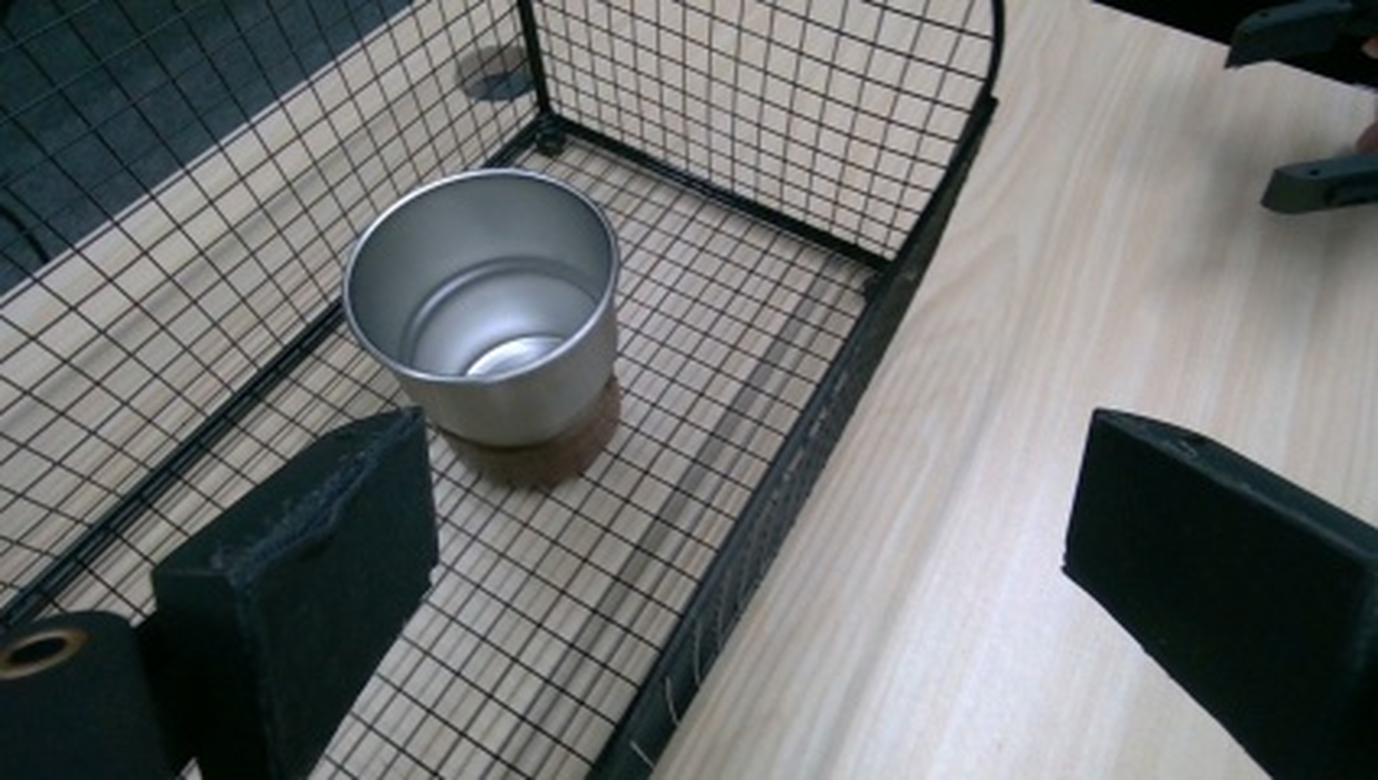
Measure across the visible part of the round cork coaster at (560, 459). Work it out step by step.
Actual size ≈ 5.2 cm
Edge pixels: (482, 471), (619, 419)
Size in pixels = √((619 − 482)² + (471 − 419)²) = 147 px
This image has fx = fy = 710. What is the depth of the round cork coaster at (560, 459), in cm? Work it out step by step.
Distance from the camera = focal length × actual size / size in pixels = 710 × 5.2 / 147 = 25.1 cm
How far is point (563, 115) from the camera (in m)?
0.373
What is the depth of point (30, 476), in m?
0.266
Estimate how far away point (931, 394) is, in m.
0.291
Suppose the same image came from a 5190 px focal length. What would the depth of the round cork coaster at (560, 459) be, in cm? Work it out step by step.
Distance from the camera = focal length × actual size / size in pixels = 5190 × 5.2 / 147 = 183.6 cm
